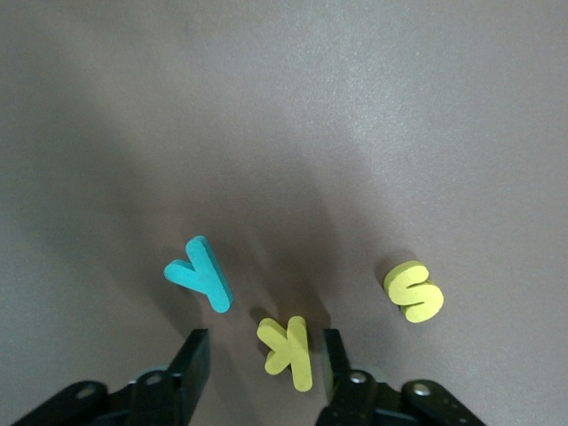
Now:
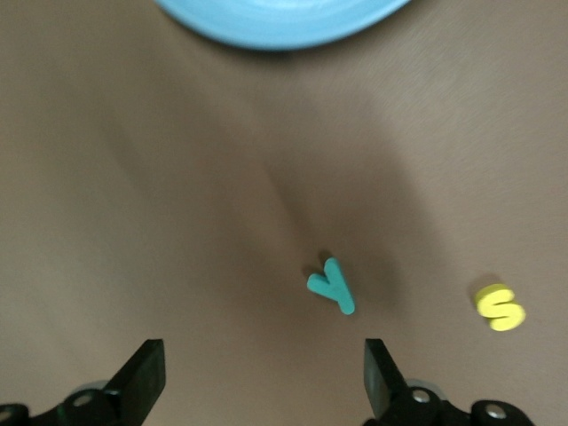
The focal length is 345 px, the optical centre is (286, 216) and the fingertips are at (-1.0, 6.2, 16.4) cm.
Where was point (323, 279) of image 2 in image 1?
[186, 264]
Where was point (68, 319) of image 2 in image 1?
out of view
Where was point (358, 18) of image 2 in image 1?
out of view
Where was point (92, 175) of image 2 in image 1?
out of view
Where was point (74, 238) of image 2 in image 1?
out of view
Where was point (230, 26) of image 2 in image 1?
out of view
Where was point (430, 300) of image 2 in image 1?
[330, 287]
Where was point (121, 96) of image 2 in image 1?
out of view
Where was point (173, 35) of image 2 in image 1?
out of view
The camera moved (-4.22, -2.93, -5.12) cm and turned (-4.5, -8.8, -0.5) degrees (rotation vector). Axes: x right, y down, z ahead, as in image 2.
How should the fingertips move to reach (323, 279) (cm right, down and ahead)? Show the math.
Match in image 1: (186, 264)
Lens distortion: small
Corrected for the turn = (186, 264) rotated by (4.5, 8.8, 0.5) degrees = (242, 235)
Shift in x = 242 - 323 = -81 px
Pixels from centre = 242 - 286 = -44 px
Depth = (focal length × move right - pixels from centre × move ahead) / shift = (345 × (-4.22) - (-44) × (-5.12)) / (-81) = (-1455.9 - 225.28) / (-81) = -1681.18 / (-81) = 20.8 cm
Right of the camera = (x - centre x) × depth / focal length = (323 - 286) × 20.8 / 345 = 2.2 cm
Down from the camera = (y - centre y) × depth / focal length = (279 - 216) × 20.8 / 345 = 3.8 cm
From the fingertips = (right, down, depth) - fingertips = (2.2, 3.8, 20.8) - (-1.0, 6.2, 16.4) = (3.2, -2.4, 4.4) cm
Between the fingers? no
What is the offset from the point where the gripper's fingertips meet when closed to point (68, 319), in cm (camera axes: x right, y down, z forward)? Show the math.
Match in image 1: out of view, so can't triangulate
Depth ≈ 26.6 cm
Right of the camera ≈ -17.0 cm
Down from the camera ≈ 8.0 cm
From the fingertips = (right, down, depth) - fingertips = (-17.0, 8.0, 26.6) - (-1.0, 6.2, 16.4) = (-16.0, 1.8, 10.2) cm
Between the fingers? no
